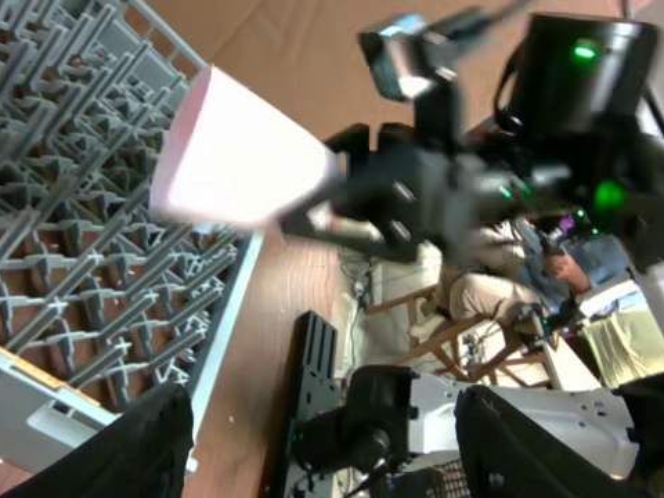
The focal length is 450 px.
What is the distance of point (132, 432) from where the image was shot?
7.0cm

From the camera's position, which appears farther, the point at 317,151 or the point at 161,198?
the point at 317,151

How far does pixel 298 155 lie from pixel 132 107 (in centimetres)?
44.9

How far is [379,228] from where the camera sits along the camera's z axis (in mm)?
237

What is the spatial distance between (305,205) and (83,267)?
241 millimetres

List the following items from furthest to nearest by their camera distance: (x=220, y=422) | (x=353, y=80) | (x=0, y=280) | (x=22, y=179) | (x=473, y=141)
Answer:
(x=353, y=80)
(x=220, y=422)
(x=22, y=179)
(x=0, y=280)
(x=473, y=141)

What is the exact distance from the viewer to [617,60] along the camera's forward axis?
234 mm

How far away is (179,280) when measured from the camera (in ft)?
1.629

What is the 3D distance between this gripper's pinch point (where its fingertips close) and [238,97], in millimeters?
157

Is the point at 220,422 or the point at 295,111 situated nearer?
the point at 220,422

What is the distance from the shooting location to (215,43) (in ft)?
2.535

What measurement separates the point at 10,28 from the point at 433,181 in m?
0.527

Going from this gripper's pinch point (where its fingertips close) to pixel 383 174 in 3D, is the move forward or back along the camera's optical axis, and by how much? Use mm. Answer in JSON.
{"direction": "forward", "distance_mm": 126}

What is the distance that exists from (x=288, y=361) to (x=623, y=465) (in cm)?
37.6

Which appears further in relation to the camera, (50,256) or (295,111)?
(295,111)

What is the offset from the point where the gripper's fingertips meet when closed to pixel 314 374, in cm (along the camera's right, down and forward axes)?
(-2.1, 13.2, 49.9)

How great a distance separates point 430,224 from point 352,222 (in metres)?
0.041

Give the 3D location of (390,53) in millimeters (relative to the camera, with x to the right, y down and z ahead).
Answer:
(30, -99, 228)

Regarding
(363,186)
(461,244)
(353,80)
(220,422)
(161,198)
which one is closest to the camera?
(161,198)

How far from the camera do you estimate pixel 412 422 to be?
0.418 metres

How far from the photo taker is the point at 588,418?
0.391m

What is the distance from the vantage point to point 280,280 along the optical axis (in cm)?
67.3

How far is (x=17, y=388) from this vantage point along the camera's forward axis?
26.4 centimetres

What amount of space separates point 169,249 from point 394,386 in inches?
11.14

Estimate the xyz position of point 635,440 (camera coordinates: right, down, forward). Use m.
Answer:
(0.255, 0.161, 0.374)

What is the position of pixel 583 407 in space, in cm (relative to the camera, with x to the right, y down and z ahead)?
(22.5, 14.2, 40.0)

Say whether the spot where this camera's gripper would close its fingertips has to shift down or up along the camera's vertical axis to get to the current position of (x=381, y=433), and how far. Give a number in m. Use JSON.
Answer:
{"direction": "down", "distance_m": 0.141}
